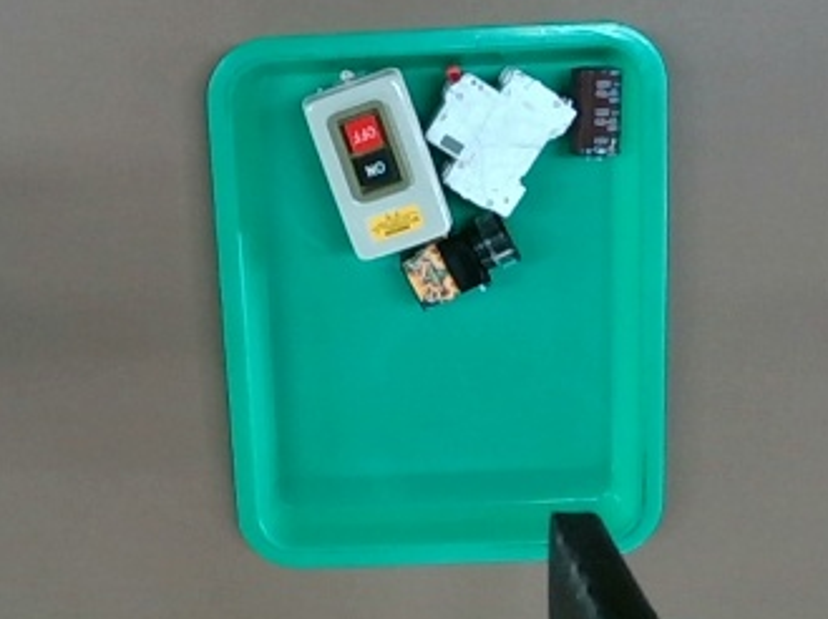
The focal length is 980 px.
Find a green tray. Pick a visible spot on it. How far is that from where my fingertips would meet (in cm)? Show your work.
Where the fingertips would meet: pixel (266, 535), depth ≈ 16.4 cm
Green tray: pixel (401, 434), depth ≈ 62.4 cm
Forward = object depth - fingertip depth = 62.4 - 16.4 = 46.0 cm
Right of the fingertips ≈ 5.8 cm
Down from the fingertips ≈ 10.9 cm
Straight-line distance = √(forward² + right² + down²) = √(46.0² + 5.8² + 10.9²) = 47.6 cm
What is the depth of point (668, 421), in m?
0.619
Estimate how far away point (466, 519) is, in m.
0.623
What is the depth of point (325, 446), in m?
0.627
